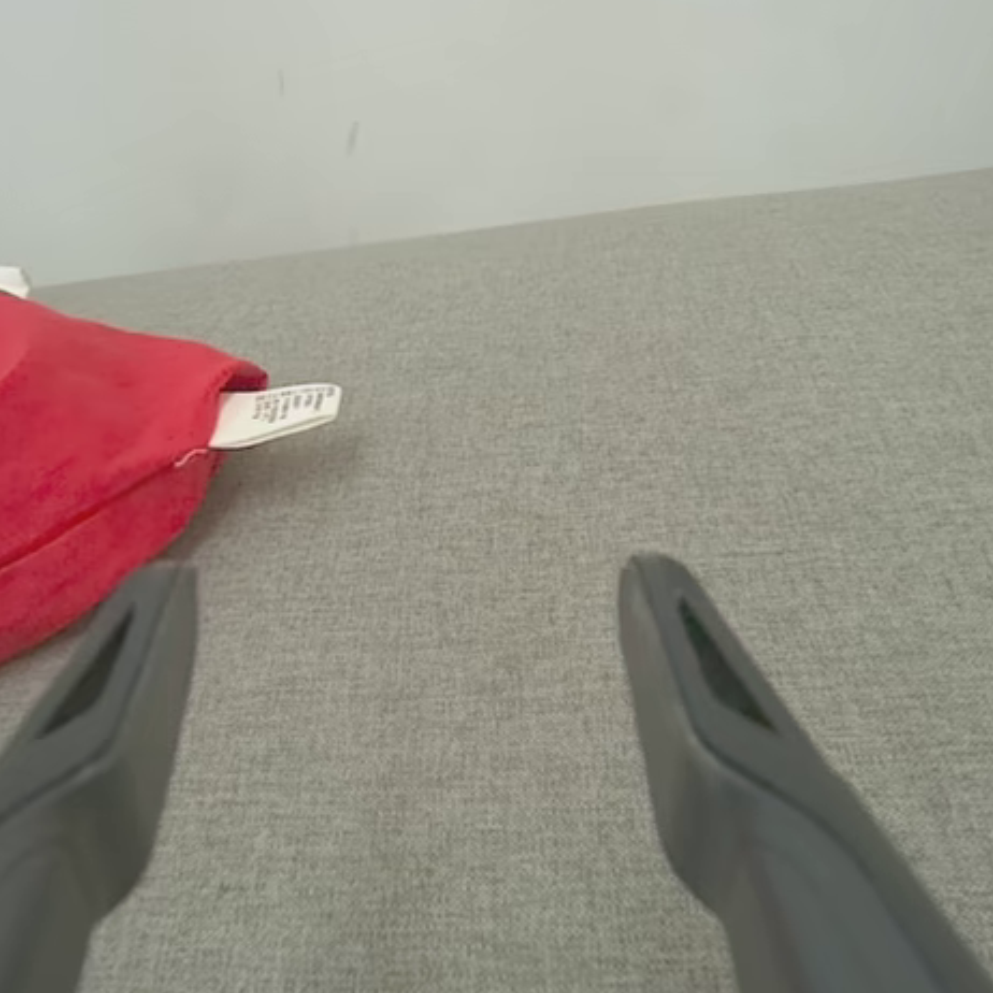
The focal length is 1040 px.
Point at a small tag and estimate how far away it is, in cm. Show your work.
Position in the image: (265, 413)
Endpoints: (217, 422), (339, 408)
Size in the image = sqrt((339 - 217)**2 + (422 - 408)**2) = 123 px
Actual size ~ 3.1 cm
Depth = focal length * actual size / size in the image = 1040 * 3.1 / 123 = 26.2 cm
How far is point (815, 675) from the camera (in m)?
0.199
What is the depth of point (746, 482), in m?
0.247
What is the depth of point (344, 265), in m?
0.420
